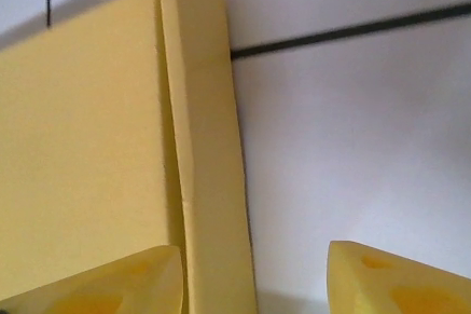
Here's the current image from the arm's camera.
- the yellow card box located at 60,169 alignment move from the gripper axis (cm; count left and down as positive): [7.4, 2.3]
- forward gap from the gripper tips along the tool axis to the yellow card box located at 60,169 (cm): 7.0
